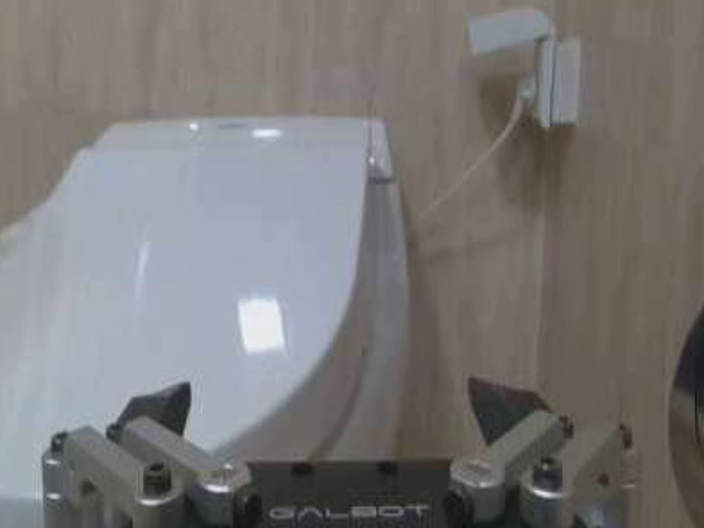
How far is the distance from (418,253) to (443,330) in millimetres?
112

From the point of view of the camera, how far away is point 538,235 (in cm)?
101.2

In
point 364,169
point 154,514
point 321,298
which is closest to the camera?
point 154,514

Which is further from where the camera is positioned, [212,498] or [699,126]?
[699,126]

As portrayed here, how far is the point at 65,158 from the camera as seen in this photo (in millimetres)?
1035

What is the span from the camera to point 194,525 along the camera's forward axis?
123mm

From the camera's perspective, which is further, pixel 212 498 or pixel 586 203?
pixel 586 203

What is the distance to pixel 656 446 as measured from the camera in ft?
2.025

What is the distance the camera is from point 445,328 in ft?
3.432

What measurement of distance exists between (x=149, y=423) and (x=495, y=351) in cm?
93.6

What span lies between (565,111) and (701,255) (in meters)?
0.359

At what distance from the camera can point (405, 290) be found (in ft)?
2.725

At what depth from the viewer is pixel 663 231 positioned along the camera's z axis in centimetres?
60.1

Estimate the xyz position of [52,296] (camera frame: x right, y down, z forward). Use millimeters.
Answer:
(-278, 22, 513)

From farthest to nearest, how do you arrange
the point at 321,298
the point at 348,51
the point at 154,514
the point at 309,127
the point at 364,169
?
the point at 348,51 → the point at 309,127 → the point at 364,169 → the point at 321,298 → the point at 154,514

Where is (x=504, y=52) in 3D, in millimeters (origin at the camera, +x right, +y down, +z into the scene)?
(221, -236, 860)

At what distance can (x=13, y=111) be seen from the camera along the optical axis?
1035mm

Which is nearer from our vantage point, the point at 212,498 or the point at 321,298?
the point at 212,498

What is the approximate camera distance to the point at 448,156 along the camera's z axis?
39.77 inches

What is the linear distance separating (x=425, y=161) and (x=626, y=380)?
17.32 inches

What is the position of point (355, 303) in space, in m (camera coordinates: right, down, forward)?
(0.000, 0.025, 0.521)

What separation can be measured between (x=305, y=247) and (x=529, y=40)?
479 millimetres

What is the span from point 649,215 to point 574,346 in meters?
0.261
